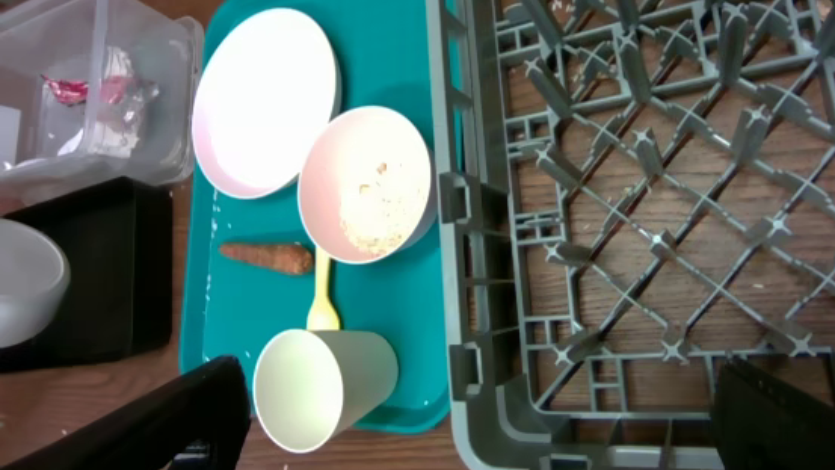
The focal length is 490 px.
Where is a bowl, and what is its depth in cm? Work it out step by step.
Location: (367, 182)
Endpoints: (342, 115), (388, 254)
Apparent span = sqrt((388 - 342)^2 + (254 - 115)^2) = 146 px
True span: about 11.9 cm
Depth = focal length * true span / apparent span = 490 * 11.9 / 146 = 39.9 cm
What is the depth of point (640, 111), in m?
0.332
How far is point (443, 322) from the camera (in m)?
0.374
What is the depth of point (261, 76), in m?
0.492
